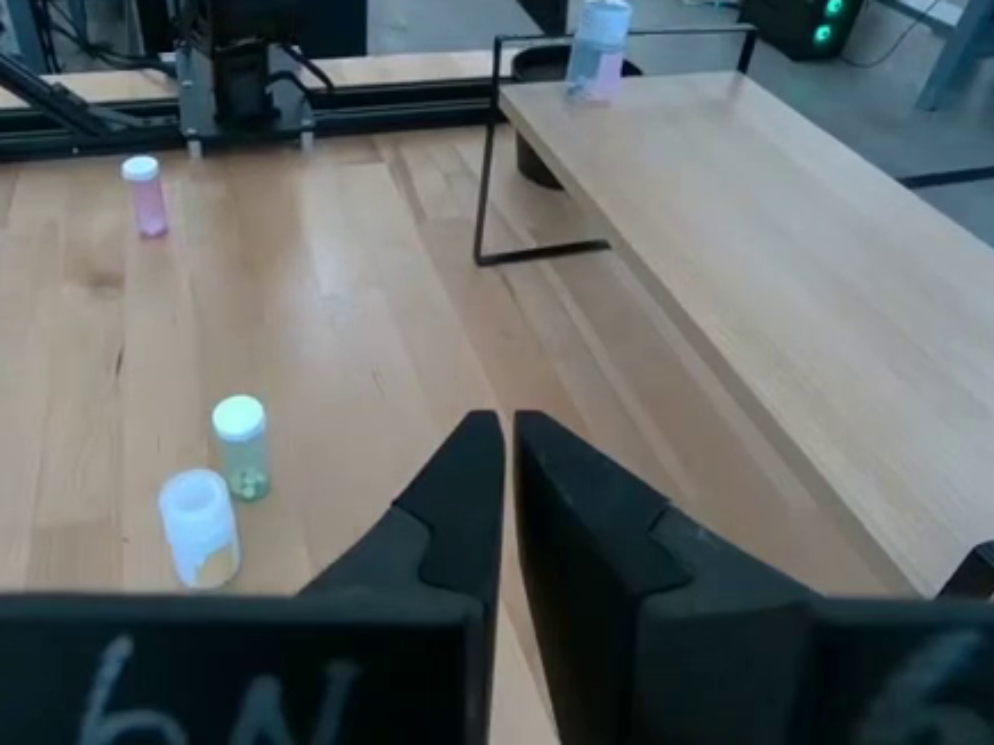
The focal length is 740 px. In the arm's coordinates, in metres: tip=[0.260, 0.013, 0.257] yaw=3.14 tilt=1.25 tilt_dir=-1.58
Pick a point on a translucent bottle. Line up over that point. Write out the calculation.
Translucent bottle: pixel (240, 411)
Going straight down, the gripper lands: below the picture
Error right in the picture ≈ -0.103 m
Error up in the picture ≈ 0.201 m
Picture right, in the arm's axes = (cos(yaw), sin(yaw)) = (cos(3.14), sin(3.14)) = (-1.000, 0.002)
Picture up, in the arm's axes = (-sin(yaw), cos(yaw)) = (-0.002, -1.000)
Move = error right * picture right + error up * picture up = -0.103 * (-1.000, 0.002) + 0.201 * (-0.002, -1.000) = (0.103, -0.201) m
Goal = tip + move = (0.260, 0.013) + (0.103, -0.201) = (0.363, -0.188) m
Length of the move = sqrt(0.103^2 + (-0.201)^2) = 0.226 m
Lined up before the move (within 0.02 m)? 0.226 >= 0.02, so no
